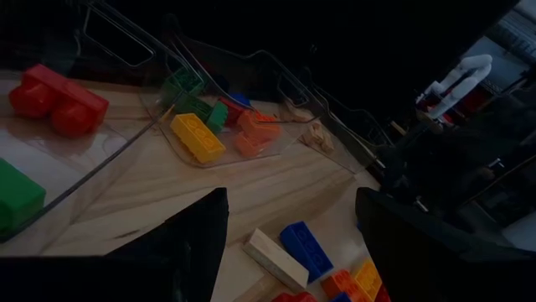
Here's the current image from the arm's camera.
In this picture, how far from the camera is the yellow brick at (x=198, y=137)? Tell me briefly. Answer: Looks like 33.5cm.
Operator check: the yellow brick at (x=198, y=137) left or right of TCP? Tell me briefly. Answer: Hmm, left.
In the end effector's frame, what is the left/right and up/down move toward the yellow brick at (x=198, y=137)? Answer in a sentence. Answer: Go 10.0cm left and 3.9cm down.
